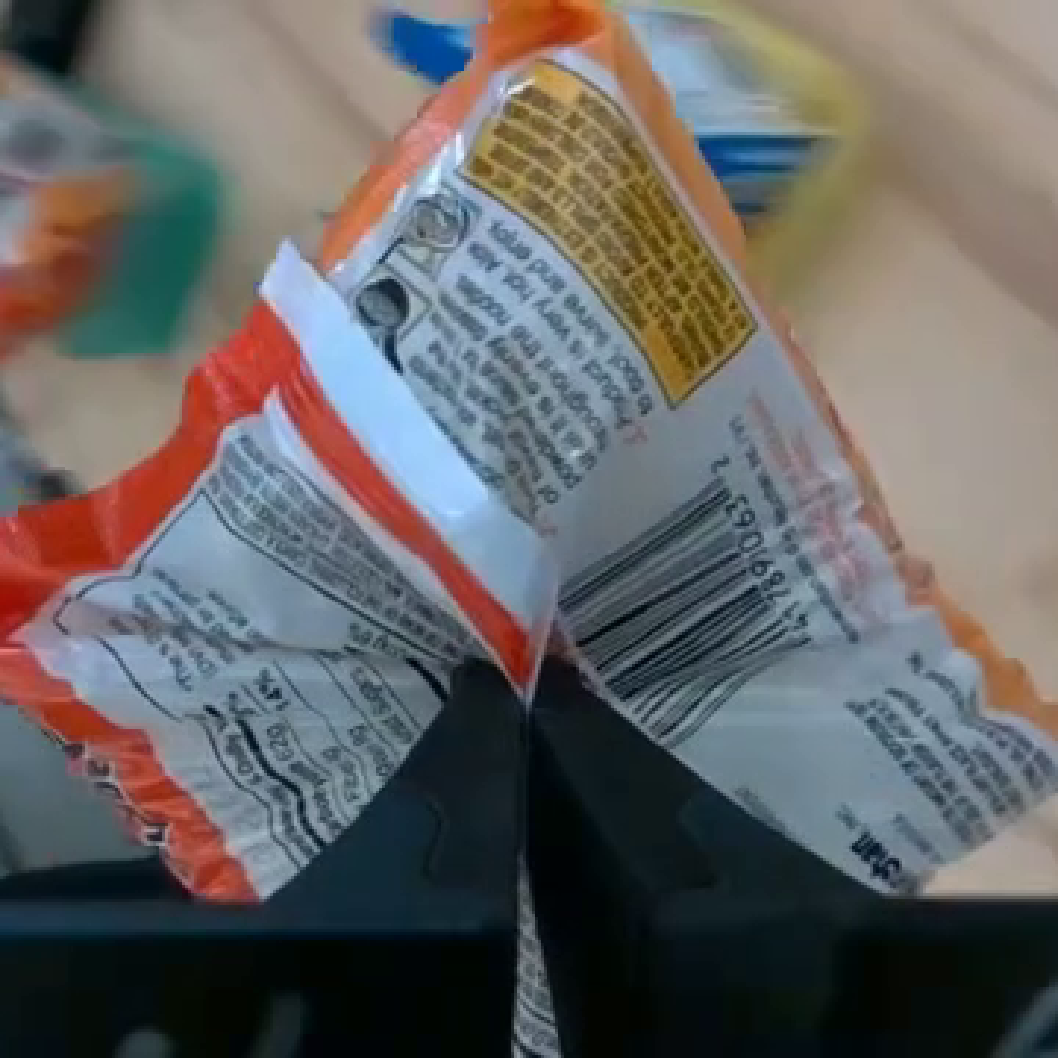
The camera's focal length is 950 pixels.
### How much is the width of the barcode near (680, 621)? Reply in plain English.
roughly 0.026 meters

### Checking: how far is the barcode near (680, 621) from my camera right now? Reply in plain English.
Maybe 0.121 meters.

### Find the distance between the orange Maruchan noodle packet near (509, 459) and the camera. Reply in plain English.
0.108 meters.

